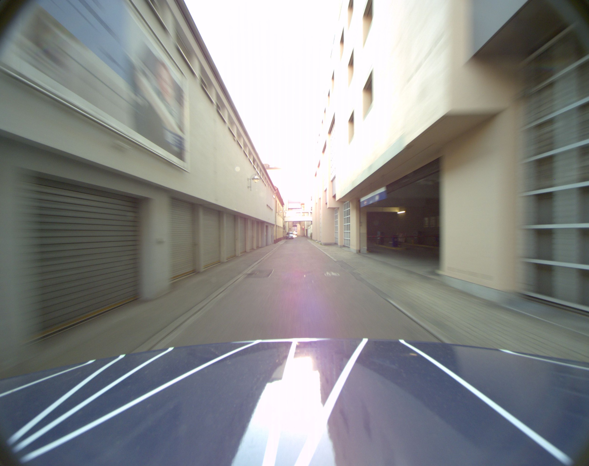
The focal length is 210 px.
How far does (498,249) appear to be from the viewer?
3.89 metres

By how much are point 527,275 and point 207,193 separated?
835cm

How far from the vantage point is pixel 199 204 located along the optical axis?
689 cm

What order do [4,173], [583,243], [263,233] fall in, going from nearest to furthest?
[4,173] < [583,243] < [263,233]

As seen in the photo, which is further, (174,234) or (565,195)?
(174,234)

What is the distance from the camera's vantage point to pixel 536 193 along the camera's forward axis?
3649 millimetres

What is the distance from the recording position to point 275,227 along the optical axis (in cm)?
2966

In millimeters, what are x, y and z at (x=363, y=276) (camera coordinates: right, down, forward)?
(2398, 1461, 7305)

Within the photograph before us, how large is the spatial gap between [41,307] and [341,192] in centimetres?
1254

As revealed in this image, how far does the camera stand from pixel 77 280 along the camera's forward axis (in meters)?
3.46

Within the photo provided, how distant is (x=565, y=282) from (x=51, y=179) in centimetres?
760

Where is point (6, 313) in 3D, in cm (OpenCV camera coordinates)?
(-330, 89, 236)

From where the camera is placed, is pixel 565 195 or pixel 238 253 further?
pixel 238 253

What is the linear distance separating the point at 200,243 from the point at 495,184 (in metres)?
8.54

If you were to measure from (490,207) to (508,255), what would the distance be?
3.09 feet

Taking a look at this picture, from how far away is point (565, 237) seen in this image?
3178 millimetres

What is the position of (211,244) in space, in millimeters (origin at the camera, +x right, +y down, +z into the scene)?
(-3875, 430, 9541)

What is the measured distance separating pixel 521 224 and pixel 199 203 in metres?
7.76

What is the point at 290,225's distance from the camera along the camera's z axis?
74278 millimetres

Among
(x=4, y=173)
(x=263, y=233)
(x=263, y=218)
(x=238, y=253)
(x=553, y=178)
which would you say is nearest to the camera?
(x=4, y=173)

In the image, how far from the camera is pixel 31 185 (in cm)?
261

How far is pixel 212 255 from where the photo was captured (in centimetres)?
969
